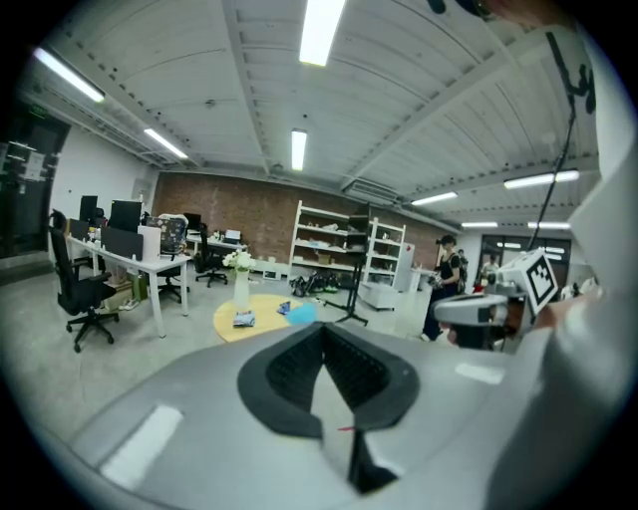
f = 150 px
Checking point x=318, y=188 against the far-off table at x=262, y=317, the farther from the camera turns out to be point x=318, y=188.
In this image, the depth of point x=287, y=210 is roughly 13.2 feet.
The range from the camera to point x=306, y=144 is 8.2 feet.
